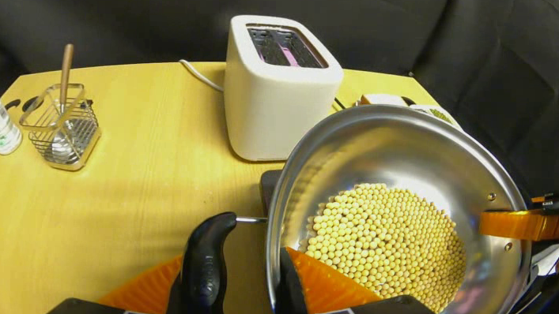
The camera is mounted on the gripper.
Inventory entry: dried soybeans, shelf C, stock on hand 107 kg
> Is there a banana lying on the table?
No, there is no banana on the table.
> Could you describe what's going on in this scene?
A robot or hand-held gripper with orange fingers is at a light wooden table, close to a shiny metal pan tilted toward the camera. A white appliance, a small wire basket and a few other items sit on the table, with dark fabric behind it.
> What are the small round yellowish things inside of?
The small round yellowish things are inside the shiny metal pan.
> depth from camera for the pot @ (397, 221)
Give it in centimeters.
21.9 cm
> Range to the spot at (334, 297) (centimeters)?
9.0 cm
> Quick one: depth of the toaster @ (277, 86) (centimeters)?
26.1 cm
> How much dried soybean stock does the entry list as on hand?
107 kg
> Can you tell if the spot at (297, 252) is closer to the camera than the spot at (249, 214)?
yep
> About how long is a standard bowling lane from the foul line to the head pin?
It is about 18.3 metres, or 60 feet, long.
